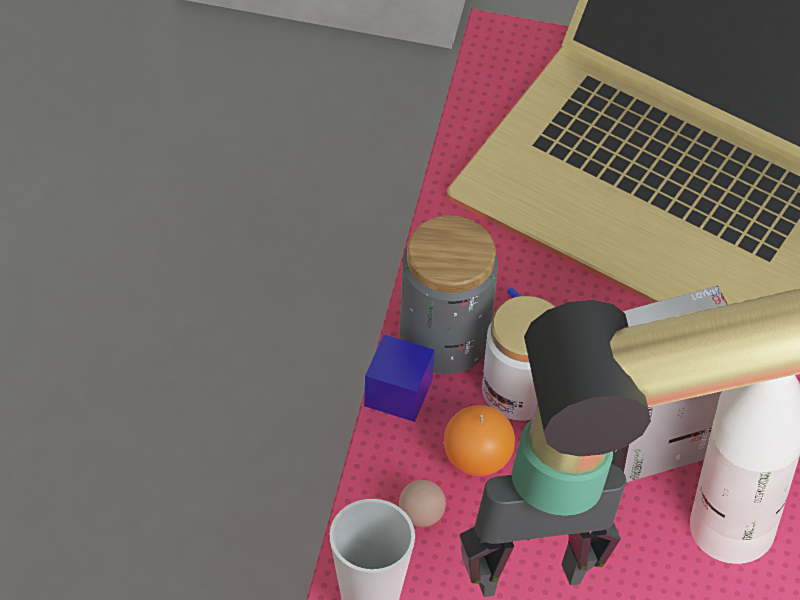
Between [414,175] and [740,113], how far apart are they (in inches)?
35.21

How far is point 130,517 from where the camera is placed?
2.854m

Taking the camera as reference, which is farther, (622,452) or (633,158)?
(633,158)

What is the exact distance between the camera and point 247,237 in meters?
3.113

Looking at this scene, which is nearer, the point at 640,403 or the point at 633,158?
the point at 640,403

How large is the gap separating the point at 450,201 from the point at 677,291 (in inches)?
9.47

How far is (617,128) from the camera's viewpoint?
234.8 cm

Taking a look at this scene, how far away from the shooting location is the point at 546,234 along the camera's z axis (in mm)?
2267

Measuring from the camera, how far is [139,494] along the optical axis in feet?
9.428

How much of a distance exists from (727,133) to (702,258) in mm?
162

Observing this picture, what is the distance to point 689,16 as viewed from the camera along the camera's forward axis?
92.45 inches

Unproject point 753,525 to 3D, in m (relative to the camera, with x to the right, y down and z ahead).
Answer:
(0.302, 0.193, 2.019)

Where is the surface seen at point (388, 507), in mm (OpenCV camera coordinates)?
(-10, 174, 1978)

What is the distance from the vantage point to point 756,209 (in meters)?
2.291

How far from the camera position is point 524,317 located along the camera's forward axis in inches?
82.29

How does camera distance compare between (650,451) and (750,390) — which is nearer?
(750,390)

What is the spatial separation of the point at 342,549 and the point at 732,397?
1.161 ft
